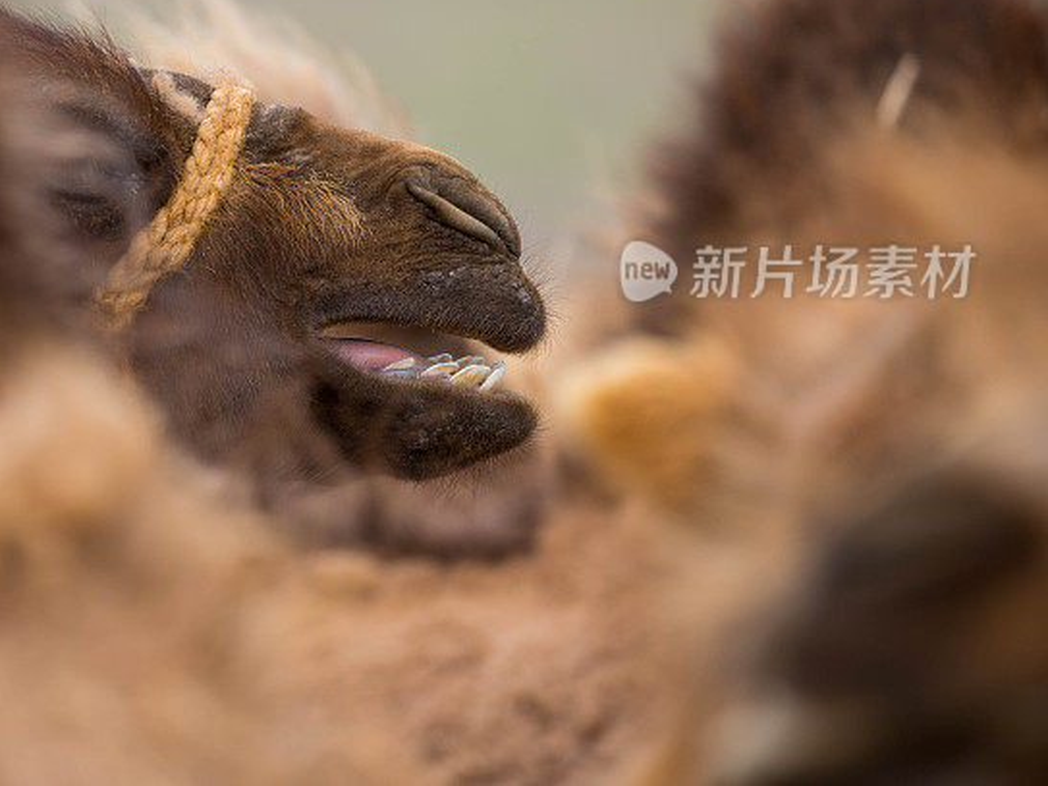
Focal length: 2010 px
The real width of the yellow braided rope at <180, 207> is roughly 2.8 cm.
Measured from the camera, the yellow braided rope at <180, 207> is 129.6 cm away.
